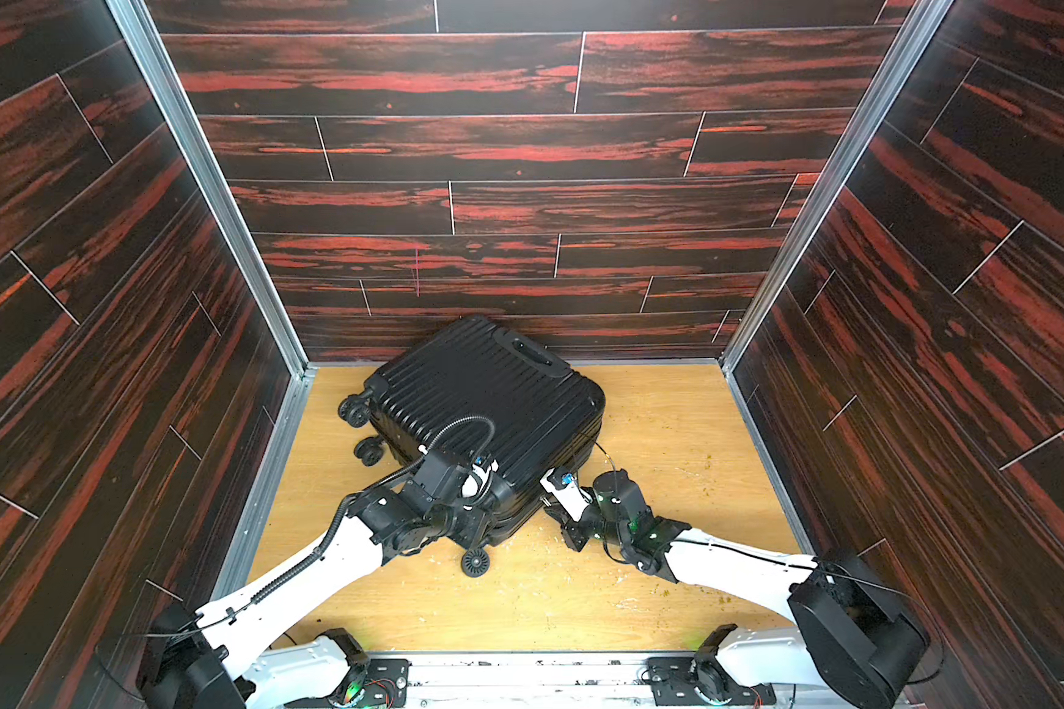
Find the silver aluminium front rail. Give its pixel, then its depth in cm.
(452, 693), 74.6 cm
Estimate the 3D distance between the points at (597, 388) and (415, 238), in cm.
49.9
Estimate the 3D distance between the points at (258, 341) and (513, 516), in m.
0.75
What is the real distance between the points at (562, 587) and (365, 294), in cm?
78.5
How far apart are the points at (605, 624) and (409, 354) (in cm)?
65.1
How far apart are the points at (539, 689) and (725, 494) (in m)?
0.56
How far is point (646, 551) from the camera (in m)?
0.64
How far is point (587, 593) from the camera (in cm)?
85.2
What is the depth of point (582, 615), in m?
0.83
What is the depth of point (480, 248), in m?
0.97
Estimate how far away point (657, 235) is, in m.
0.96
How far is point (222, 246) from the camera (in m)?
0.93
